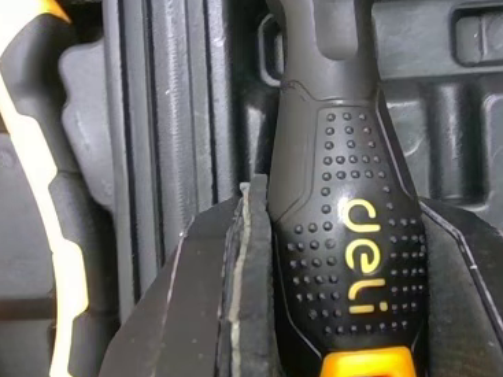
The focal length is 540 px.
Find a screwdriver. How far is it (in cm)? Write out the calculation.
Position in the image: (351, 288)
Edges: (272, 164), (403, 157)
Size in the image = √((403 - 272)² + (164 - 157)²) = 131 px
Real size ≈ 2.0 cm
Distance = focal length · real size / size in the image = 540 · 2.0 / 131 = 8.2 cm
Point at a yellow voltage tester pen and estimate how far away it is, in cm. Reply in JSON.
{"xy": [15, 34], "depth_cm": 11.3}
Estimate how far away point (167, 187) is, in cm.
11.3
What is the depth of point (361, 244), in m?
0.076
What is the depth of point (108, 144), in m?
0.114
